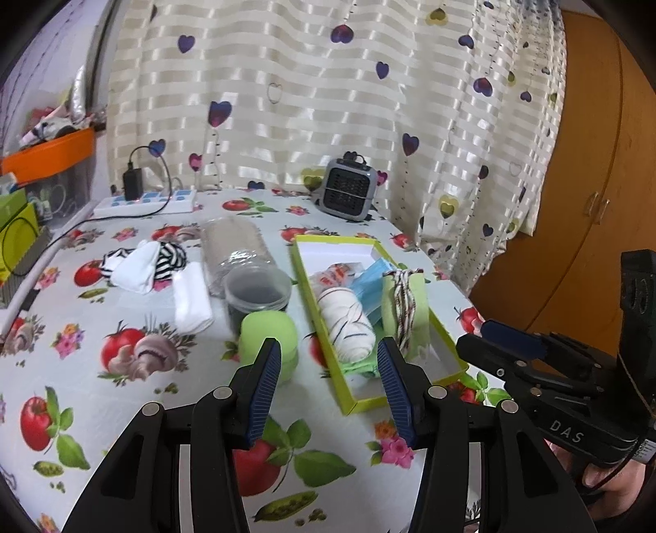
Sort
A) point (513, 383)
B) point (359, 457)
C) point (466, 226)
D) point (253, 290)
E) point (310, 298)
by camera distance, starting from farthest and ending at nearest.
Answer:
point (466, 226)
point (310, 298)
point (253, 290)
point (359, 457)
point (513, 383)

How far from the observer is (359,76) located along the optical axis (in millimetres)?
478

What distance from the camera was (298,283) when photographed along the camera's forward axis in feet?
1.18

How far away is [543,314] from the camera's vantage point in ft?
2.32

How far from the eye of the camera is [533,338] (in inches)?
5.45

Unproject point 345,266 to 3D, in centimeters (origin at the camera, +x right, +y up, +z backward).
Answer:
(2.3, 1.6, -32.5)

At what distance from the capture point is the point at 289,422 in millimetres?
200

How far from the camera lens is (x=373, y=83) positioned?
494mm

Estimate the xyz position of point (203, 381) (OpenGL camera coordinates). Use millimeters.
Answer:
(-120, -99, -209)

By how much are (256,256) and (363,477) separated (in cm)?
25.5

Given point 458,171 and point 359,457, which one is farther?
point 458,171

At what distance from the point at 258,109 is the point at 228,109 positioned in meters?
0.07

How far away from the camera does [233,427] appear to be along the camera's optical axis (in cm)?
6.4

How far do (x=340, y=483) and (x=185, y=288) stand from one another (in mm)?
267

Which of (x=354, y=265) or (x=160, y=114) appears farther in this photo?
(x=160, y=114)

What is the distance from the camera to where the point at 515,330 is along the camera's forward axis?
5.96 inches

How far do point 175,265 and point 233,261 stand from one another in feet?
0.36
